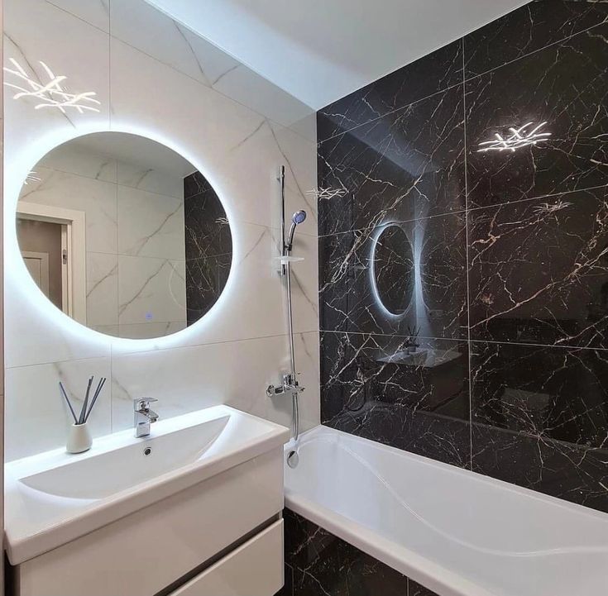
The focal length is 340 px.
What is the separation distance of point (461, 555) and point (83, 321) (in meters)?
1.93

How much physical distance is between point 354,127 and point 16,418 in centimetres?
221

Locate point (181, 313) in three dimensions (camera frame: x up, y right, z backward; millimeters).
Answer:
(-73, -566, -1588)

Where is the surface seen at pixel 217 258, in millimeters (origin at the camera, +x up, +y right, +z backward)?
(201, -439, -1739)

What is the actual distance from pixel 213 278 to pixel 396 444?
4.64ft

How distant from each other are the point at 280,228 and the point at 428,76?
115 cm

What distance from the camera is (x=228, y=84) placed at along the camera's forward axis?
5.91 ft

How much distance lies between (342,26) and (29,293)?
176 cm

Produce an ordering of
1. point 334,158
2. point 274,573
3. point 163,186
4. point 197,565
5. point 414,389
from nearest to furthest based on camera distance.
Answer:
point 197,565 → point 274,573 → point 163,186 → point 414,389 → point 334,158

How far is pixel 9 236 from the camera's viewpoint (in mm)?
1146

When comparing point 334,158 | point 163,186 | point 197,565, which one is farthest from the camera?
point 334,158

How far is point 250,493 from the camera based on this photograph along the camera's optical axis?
1218 millimetres

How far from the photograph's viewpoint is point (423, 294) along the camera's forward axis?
1883 millimetres

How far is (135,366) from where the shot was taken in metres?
1.42

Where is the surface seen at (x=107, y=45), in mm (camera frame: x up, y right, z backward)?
(1002, -776, -1360)

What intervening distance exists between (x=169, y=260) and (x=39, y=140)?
2.02 ft

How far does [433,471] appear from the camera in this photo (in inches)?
70.8

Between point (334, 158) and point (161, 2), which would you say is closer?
point (161, 2)

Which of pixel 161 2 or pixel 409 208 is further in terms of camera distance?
pixel 409 208

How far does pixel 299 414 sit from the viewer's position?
219cm

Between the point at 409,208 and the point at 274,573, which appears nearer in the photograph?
the point at 274,573

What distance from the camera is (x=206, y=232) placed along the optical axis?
169 cm

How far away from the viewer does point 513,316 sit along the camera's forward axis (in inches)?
63.1
